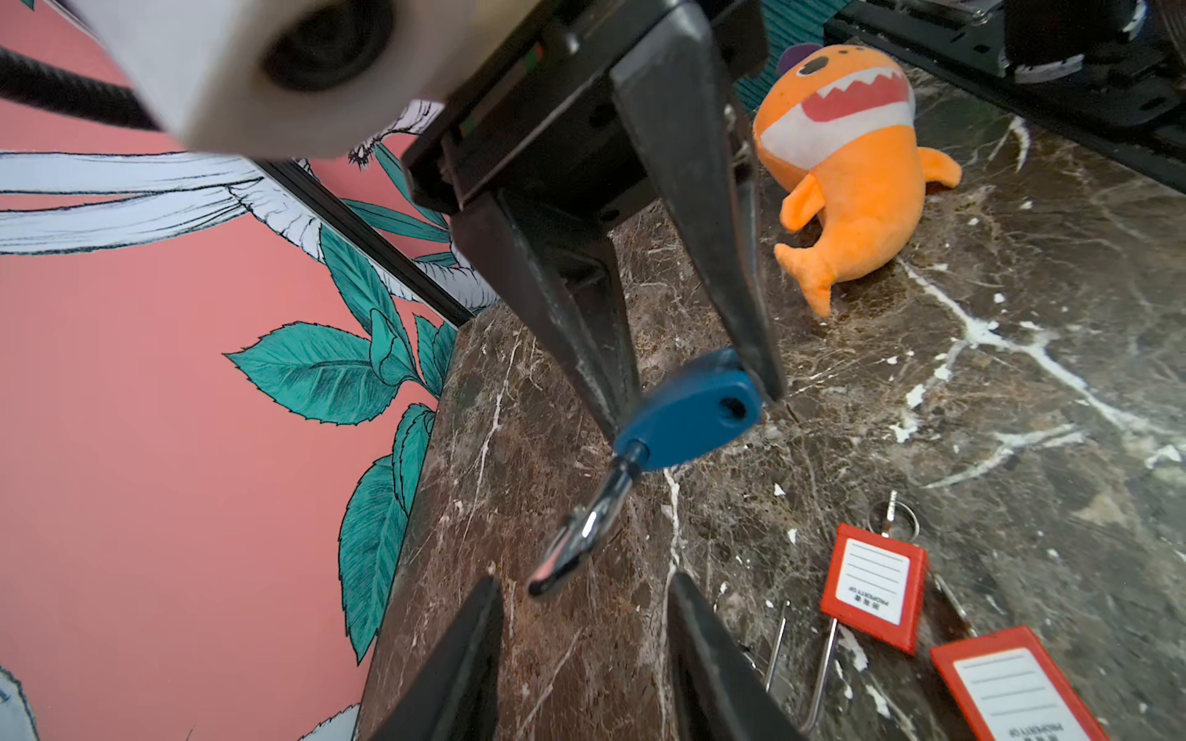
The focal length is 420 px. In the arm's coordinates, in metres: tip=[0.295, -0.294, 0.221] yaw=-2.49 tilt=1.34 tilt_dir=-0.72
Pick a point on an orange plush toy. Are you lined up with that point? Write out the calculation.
Orange plush toy: at (842, 152)
Going straight down, the gripper lands at: (576, 597)
Gap right in the picture: about 0.147 m
Gap up in the picture: about 0.294 m
Picture right, in the arm's axes = (cos(yaw), sin(yaw)) = (cos(-2.49), sin(-2.49)) = (-0.795, -0.606)
Picture up, in the arm's axes = (-sin(yaw), cos(yaw)) = (0.606, -0.795)
Move = gap right * picture right + gap up * picture up = 0.147 * (-0.795, -0.606) + 0.294 * (0.606, -0.795) = (0.061, -0.323) m
New position = tip + move = (0.295, -0.294) + (0.061, -0.323) = (0.356, -0.617) m
Distance to move = sqrt(0.061^2 + (-0.323)^2) = 0.329 m
Lined up (within 0.02 m)? 0.329 >= 0.02, so no
